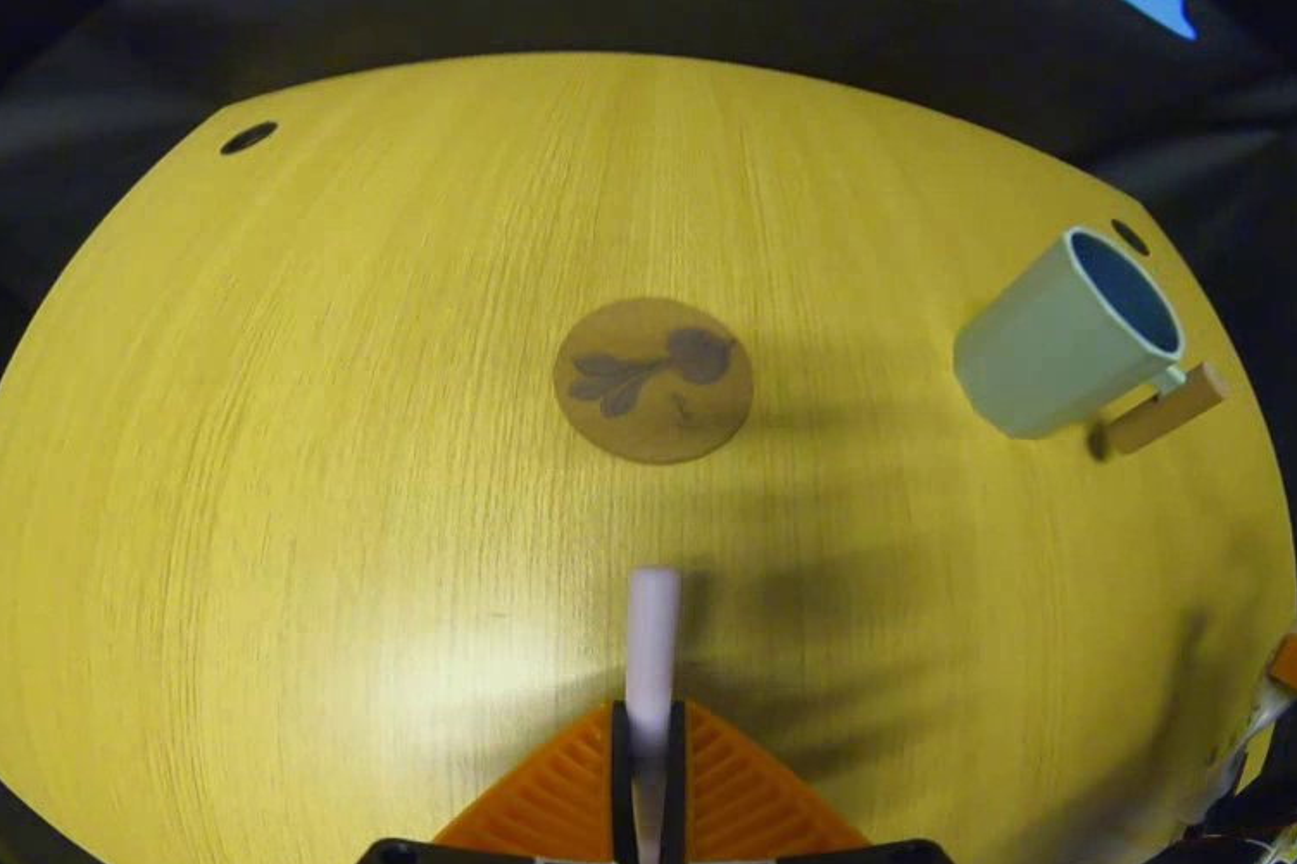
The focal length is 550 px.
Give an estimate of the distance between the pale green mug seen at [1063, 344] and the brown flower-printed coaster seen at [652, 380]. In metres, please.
0.164 m
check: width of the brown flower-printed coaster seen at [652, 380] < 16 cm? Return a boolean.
True
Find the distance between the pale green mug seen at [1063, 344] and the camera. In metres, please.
0.164 m
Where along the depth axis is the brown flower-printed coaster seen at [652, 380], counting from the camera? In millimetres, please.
205 mm
